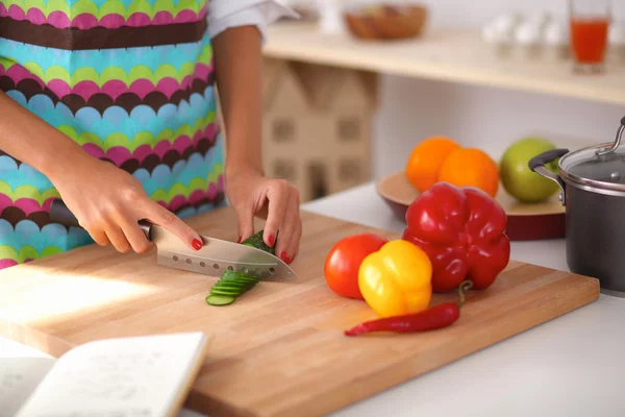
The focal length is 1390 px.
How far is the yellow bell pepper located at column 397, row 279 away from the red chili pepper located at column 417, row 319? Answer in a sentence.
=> The yellow bell pepper located at column 397, row 279 and the red chili pepper located at column 417, row 319 are 0.05 m apart.
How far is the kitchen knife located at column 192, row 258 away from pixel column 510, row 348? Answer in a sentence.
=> The kitchen knife located at column 192, row 258 and pixel column 510, row 348 are 0.37 m apart.
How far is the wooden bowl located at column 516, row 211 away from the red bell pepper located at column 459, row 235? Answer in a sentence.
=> The wooden bowl located at column 516, row 211 and the red bell pepper located at column 459, row 235 are 0.24 m apart.
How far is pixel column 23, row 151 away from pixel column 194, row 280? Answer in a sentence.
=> Pixel column 23, row 151 and pixel column 194, row 280 are 0.24 m apart.
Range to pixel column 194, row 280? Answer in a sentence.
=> In this image, the depth of pixel column 194, row 280 is roughly 1.52 m.
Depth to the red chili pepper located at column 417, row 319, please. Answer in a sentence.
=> The red chili pepper located at column 417, row 319 sits 1.37 m from the camera.
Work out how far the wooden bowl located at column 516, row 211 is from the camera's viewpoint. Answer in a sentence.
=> In this image, the depth of the wooden bowl located at column 516, row 211 is roughly 1.70 m.
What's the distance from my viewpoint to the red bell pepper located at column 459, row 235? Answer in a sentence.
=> The photo places the red bell pepper located at column 459, row 235 at a depth of 1.47 m.
